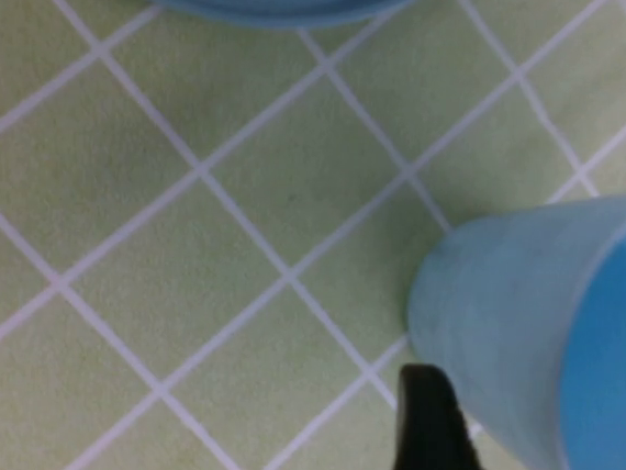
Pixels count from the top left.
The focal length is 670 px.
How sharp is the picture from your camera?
It is rather soft and blurry, with little fine detail.

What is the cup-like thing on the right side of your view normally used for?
If it is a cup, as it appears to be, it is normally used for holding drinks.

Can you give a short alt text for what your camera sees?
A light blue cup-like object lies on a pale green surface with a grid of light lines, with part of another blue object at the top edge.

How far off is the table at (175, 261) from whoever took this picture? Give it in cm. A rough figure will do. Spell it out.
Twenty-two centimetres.

What's the camera depth reading for point (333, 443)? Give it in cm. A rough figure will do. Spell it out.
Twenty-four centimetres.

